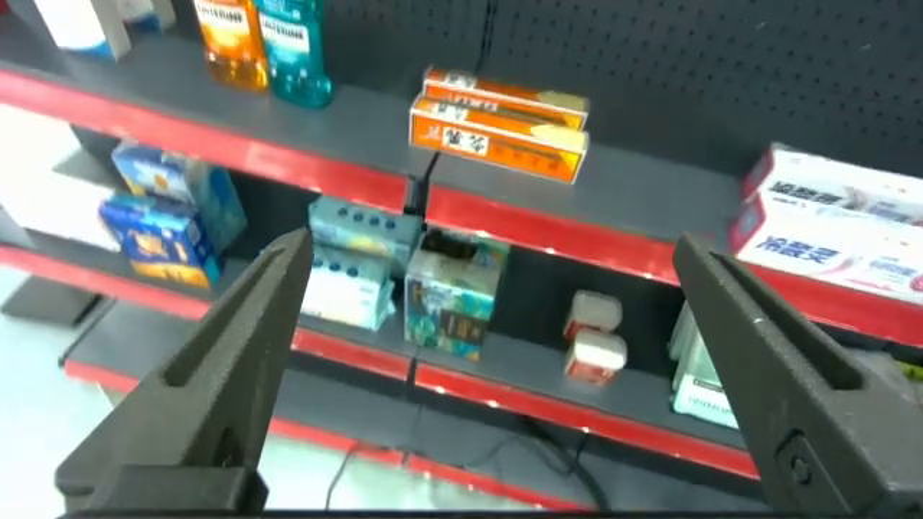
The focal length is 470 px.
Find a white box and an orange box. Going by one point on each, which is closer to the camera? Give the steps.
White box: at (822, 242), depth ≈ 42.7 cm
Orange box: at (450, 85), depth ≈ 52.4 cm
Compare the depths: 42.7 < 52.4
Closer: white box
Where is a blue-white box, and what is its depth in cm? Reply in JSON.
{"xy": [162, 173], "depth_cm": 73.5}
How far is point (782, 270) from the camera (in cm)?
46.2
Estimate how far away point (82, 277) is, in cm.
82.1
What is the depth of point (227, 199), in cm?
83.6
